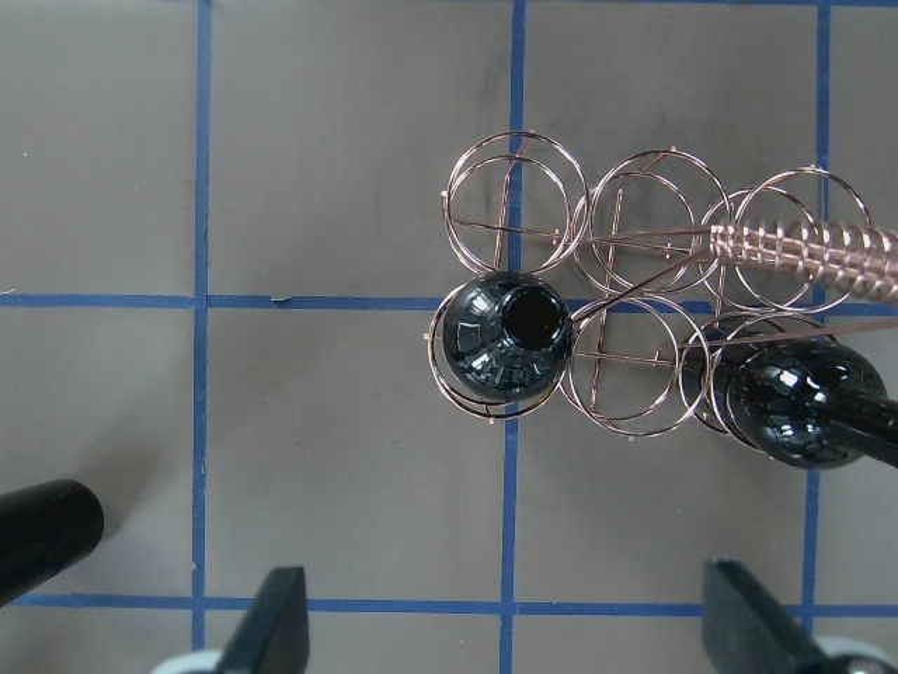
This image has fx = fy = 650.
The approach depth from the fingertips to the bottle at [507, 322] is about 3.8 in.
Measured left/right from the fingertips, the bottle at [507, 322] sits 0.4 in to the right.
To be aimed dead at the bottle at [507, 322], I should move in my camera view up.
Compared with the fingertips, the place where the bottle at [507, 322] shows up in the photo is higher.
